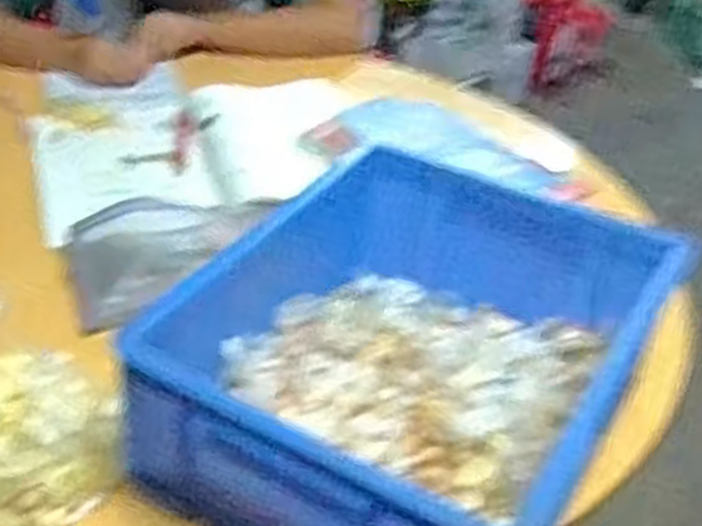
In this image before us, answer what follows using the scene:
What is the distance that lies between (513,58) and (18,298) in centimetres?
197.7

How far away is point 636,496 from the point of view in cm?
146.3

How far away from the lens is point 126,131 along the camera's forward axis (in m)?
1.056

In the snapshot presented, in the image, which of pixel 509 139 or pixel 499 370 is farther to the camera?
pixel 509 139

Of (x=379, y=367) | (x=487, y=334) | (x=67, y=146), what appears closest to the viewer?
(x=379, y=367)

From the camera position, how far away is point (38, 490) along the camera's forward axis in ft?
1.958

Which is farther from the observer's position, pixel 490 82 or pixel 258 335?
pixel 490 82

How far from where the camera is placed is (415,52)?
2565 millimetres

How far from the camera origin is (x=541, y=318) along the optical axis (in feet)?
2.675

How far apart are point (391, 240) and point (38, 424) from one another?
1.130ft

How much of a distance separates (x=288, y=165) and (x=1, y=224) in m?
0.346

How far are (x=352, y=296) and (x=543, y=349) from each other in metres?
0.155

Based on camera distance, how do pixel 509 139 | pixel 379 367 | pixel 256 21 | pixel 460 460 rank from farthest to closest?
pixel 256 21 > pixel 509 139 > pixel 379 367 > pixel 460 460

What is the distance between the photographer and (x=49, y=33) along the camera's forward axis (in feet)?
3.957

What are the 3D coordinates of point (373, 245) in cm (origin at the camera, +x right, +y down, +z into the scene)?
(1.8, -1.5, 82.7)

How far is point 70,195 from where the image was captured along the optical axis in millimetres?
944

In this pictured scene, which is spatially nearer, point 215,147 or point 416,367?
point 416,367

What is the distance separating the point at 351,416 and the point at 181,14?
0.762 meters

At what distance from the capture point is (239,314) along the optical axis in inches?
27.66

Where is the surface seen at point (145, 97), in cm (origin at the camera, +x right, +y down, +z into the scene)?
(-24.8, -20.0, 114.5)

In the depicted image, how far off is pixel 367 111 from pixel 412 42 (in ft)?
4.956

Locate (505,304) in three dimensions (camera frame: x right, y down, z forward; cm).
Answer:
(12.7, 3.5, 82.4)

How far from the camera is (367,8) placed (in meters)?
2.264
